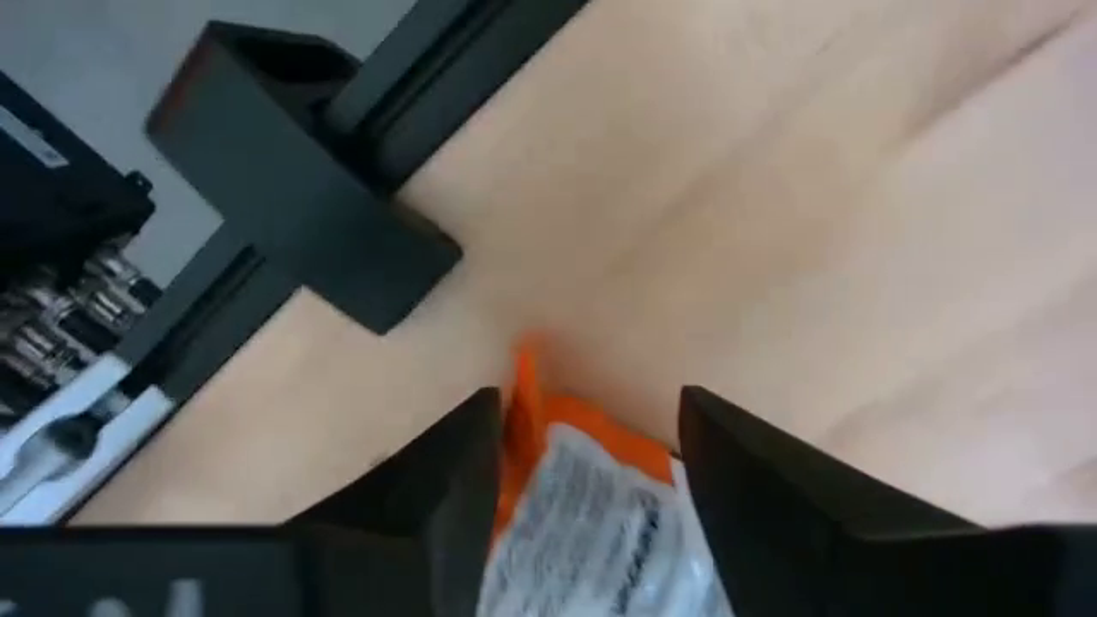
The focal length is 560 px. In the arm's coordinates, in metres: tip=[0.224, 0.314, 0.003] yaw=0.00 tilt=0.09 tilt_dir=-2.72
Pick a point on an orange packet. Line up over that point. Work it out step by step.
Orange packet: pixel (590, 497)
Where the gripper would land: (597, 371)
Offset right in the picture: about -0.001 m
Offset up in the picture: about -0.014 m
Picture right, in the arm's axes = (cos(yaw), sin(yaw)) = (cos(0.00), sin(0.00)) = (1.000, 0.000)
Picture up, in the arm's axes = (-sin(yaw), cos(yaw)) = (0.000, 1.000)
Move = offset right * picture right + offset up * picture up = -0.001 * (1.000, 0.000) + (-0.014) * (0.000, 1.000) = (-0.001, -0.014) m
Target = tip + move = (0.224, 0.314) + (-0.001, -0.014) = (0.223, 0.300) m
Distance to move = sqrt((-0.001)^2 + (-0.014)^2) = 0.014 m
Already lined up (within 0.02 m)? 0.014 < 0.02, so yes
